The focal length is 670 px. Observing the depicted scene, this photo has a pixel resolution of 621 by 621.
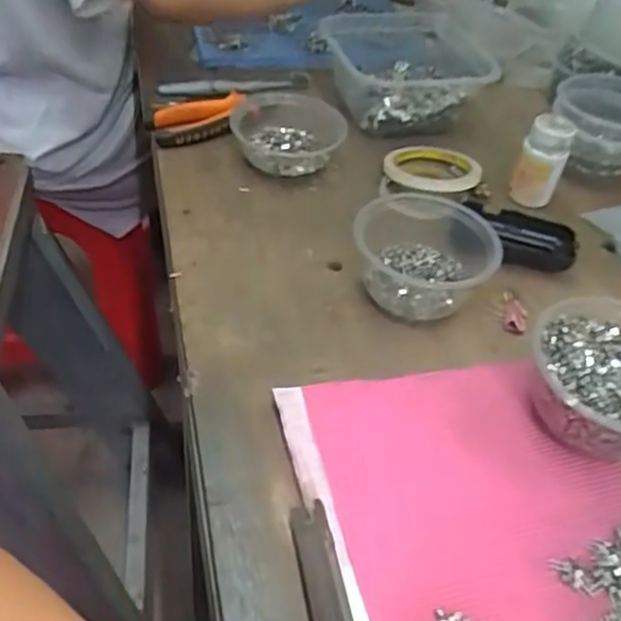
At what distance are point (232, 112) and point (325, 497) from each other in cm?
44.3

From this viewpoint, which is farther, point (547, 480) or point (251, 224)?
point (251, 224)

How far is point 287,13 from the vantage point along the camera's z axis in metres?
0.812

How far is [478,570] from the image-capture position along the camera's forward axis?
1.303 feet

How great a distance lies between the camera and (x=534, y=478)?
44.5cm

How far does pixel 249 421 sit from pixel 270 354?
0.061 m

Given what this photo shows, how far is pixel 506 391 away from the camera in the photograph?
1.603 feet

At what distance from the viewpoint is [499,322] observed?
0.554 meters

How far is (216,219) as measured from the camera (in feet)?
1.956

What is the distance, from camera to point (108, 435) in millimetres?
1103

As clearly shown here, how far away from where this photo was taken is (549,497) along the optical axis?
0.436 m

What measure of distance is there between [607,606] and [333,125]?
48.7 centimetres

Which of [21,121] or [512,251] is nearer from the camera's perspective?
[512,251]

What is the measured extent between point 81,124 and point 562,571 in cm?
82.9

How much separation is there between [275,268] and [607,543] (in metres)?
0.311

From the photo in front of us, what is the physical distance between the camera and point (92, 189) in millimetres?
998

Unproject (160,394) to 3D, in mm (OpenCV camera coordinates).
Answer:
(-283, 158, 1267)

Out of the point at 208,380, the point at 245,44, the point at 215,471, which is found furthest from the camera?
the point at 245,44

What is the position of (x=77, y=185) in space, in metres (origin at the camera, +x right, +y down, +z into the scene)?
(-0.343, -0.185, 0.980)

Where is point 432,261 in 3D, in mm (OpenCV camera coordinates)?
(103, -41, 573)

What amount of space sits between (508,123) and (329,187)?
8.86 inches

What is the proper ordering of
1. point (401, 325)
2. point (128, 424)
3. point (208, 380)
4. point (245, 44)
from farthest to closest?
point (128, 424)
point (245, 44)
point (401, 325)
point (208, 380)

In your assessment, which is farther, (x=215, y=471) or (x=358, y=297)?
(x=358, y=297)
